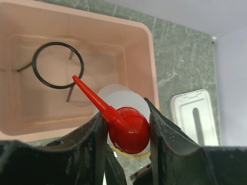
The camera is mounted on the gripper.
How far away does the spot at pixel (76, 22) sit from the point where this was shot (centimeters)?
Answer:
About 31.9 centimeters from the camera.
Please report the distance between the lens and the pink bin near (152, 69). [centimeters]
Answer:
It's roughly 36.3 centimeters from the lens.
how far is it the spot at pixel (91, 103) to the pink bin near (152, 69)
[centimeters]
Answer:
Close to 18.2 centimeters.
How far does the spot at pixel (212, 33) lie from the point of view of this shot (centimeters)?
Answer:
Depth: 71.0 centimeters.
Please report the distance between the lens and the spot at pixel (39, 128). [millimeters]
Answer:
Approximately 307 millimeters.
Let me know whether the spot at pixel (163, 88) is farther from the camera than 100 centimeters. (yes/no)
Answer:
no
